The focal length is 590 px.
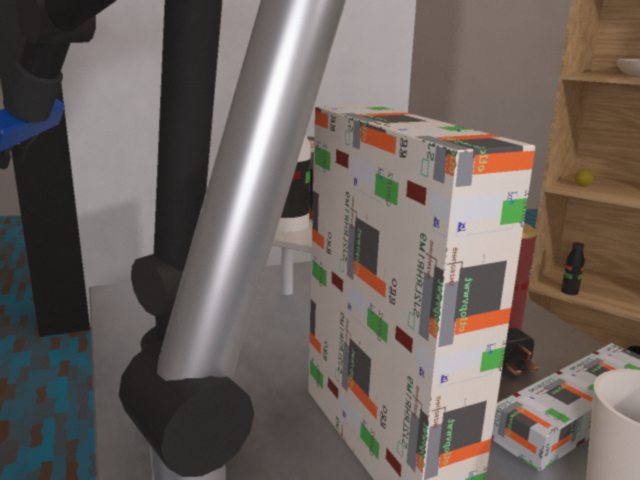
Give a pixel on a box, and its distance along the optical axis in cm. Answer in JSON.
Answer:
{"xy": [412, 286], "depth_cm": 38.2}

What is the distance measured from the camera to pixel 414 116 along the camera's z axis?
446 mm

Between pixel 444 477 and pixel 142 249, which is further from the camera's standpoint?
pixel 142 249

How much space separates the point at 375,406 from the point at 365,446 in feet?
0.152

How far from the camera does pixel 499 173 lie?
34.2 cm

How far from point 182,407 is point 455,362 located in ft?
0.576

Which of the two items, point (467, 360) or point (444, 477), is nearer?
point (467, 360)

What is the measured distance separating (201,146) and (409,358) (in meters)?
0.253

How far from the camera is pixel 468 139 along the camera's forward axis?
0.359m

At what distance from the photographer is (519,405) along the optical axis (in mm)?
509

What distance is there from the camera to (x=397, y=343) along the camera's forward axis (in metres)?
0.408

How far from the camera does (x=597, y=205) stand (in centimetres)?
179.7

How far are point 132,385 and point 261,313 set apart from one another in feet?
1.356

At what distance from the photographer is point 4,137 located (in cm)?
70.3

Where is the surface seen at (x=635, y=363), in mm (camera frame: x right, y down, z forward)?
(307, 120, 579)

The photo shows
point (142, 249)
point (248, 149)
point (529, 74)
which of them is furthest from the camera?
point (529, 74)

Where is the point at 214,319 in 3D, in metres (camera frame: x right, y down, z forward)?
(-0.054, 0.040, 0.302)

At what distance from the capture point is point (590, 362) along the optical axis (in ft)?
1.897
